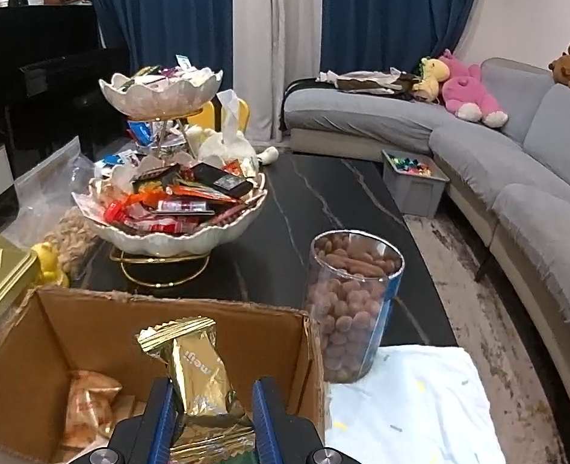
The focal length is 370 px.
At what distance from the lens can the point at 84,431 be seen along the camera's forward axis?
265 millimetres

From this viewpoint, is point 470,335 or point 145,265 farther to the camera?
point 470,335

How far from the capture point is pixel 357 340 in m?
0.36

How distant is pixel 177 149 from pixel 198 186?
39.1 cm

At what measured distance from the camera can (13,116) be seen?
1332 millimetres

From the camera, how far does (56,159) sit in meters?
0.52

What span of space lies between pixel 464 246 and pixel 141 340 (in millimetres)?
1630

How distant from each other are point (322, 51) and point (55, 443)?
102.73 inches

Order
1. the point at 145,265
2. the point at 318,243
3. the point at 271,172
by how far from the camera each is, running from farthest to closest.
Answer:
the point at 271,172 → the point at 145,265 → the point at 318,243

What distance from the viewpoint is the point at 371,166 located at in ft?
3.39

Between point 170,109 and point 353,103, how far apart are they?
4.849 feet

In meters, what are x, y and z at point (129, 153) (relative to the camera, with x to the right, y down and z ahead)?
(-0.326, -0.176, 0.738)

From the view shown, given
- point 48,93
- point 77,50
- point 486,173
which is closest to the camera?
point 486,173

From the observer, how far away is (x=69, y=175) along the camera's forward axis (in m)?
0.56

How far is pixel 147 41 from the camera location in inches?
87.57

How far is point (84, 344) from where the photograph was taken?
288 millimetres

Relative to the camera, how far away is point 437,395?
37.4cm

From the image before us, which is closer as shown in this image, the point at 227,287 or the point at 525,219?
the point at 227,287

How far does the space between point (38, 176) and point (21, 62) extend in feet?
5.61

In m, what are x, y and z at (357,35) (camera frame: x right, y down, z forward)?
(0.559, -1.376, 2.315)

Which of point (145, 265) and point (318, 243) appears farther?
point (145, 265)

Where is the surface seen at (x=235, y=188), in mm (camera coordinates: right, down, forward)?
(-69, -62, 523)

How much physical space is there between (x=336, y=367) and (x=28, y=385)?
0.31 m
